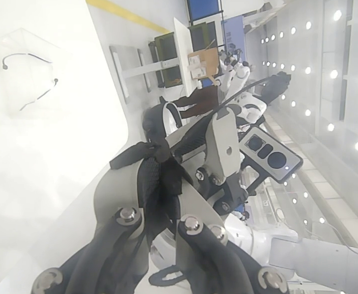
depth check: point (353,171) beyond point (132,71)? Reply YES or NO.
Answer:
YES
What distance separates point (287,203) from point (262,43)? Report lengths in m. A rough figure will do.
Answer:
Close to 4.6 m.
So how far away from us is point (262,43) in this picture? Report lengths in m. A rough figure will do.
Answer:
Around 6.9 m.
